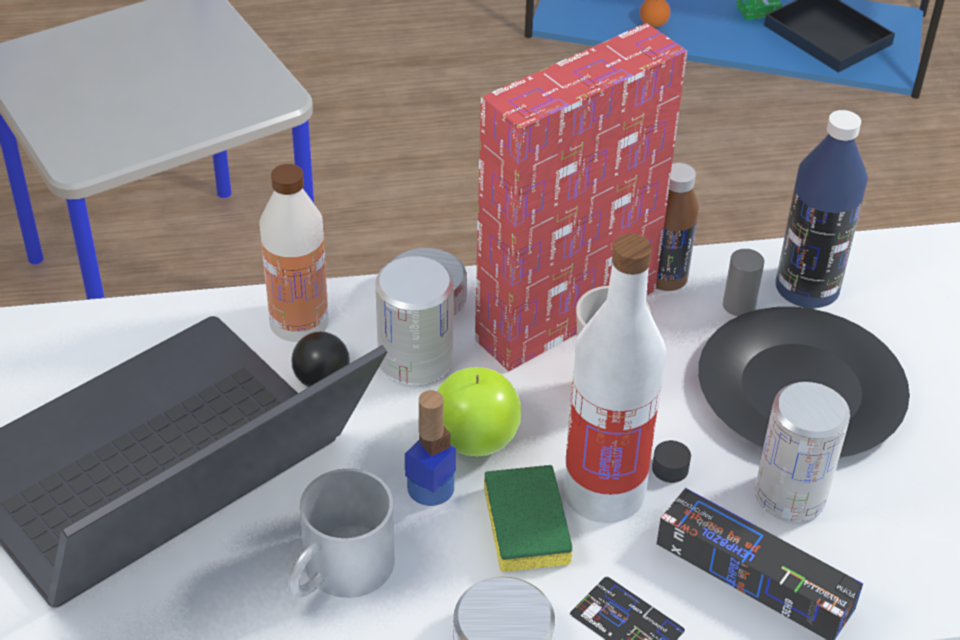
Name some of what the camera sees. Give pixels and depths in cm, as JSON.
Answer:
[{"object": "cube", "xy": [429, 466], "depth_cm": 140.9}, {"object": "can", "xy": [801, 451], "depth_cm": 137.6}]

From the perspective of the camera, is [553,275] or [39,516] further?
[553,275]

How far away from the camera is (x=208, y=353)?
1566 mm

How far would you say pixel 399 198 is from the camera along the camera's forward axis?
3.092 metres

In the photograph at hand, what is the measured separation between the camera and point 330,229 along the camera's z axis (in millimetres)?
3022

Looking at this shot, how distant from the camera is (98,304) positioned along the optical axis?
1.630m

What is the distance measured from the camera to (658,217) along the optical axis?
5.189 feet

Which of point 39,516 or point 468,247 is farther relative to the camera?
point 468,247

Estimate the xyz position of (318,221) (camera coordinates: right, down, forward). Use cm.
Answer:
(-15.4, -9.4, 151.7)

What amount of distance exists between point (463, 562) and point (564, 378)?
0.246 metres

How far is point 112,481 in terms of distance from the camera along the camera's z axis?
144.7 centimetres

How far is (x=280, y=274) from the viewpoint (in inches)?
60.44

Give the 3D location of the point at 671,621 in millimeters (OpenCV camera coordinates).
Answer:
(164, 258, 1365)

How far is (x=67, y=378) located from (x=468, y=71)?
1.969m

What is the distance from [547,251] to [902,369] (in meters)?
0.377

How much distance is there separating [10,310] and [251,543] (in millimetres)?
401

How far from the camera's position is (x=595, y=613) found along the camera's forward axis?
1.369m
